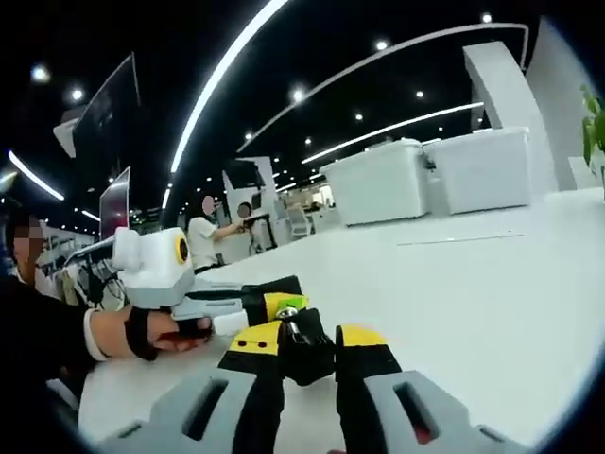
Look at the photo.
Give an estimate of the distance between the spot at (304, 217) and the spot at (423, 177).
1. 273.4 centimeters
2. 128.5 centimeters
1
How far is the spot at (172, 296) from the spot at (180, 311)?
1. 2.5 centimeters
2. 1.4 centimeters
2
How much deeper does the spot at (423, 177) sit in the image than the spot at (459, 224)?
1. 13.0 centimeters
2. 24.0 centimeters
2
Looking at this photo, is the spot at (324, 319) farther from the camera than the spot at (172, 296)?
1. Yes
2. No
1
